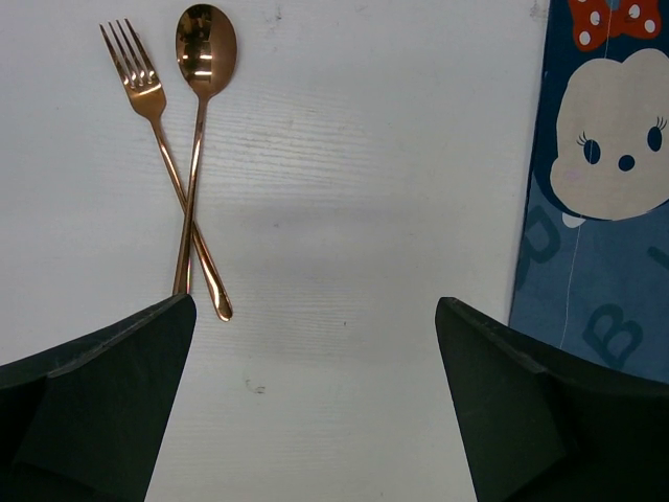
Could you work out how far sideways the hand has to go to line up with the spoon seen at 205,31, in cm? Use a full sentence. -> The sideways correction needed to align the end effector with the spoon seen at 205,31 is 7.4 cm to the left.
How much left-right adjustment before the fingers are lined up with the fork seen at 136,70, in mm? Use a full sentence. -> The lateral offset of the fork seen at 136,70 from the gripper fingertips is 126 mm to the left.
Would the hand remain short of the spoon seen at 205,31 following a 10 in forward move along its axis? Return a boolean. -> False
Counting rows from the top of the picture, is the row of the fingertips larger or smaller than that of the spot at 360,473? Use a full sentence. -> The row number is smaller for the fingertips.
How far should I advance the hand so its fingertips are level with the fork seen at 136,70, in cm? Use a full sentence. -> The fork seen at 136,70 lies ahead of the gripper tips, along the gripper axis, by 18.7 cm.
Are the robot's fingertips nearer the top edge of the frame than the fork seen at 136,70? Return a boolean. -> False.
